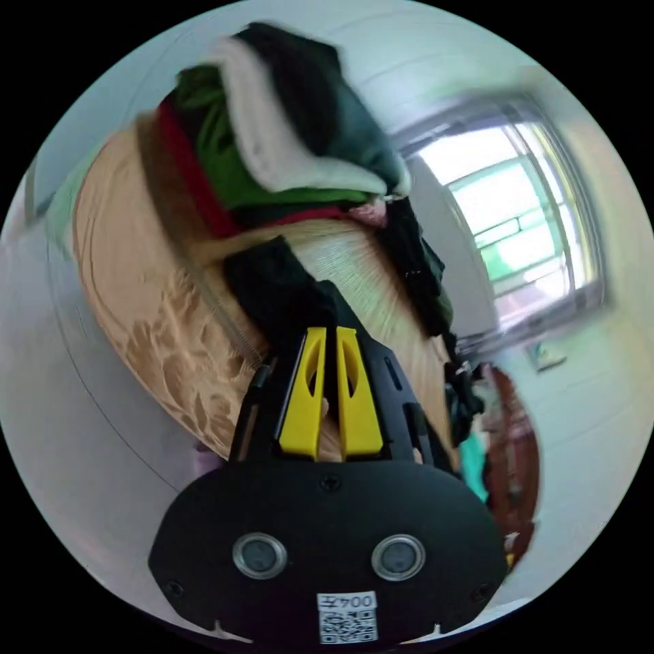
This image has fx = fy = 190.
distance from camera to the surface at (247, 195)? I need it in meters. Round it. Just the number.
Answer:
0.16
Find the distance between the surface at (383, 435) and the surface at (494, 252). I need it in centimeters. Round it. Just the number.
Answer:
303
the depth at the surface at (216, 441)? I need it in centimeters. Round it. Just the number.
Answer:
24
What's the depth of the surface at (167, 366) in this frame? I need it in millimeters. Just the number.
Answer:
192
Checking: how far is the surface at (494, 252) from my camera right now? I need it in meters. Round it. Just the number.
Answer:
1.85
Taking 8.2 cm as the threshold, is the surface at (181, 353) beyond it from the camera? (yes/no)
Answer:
yes
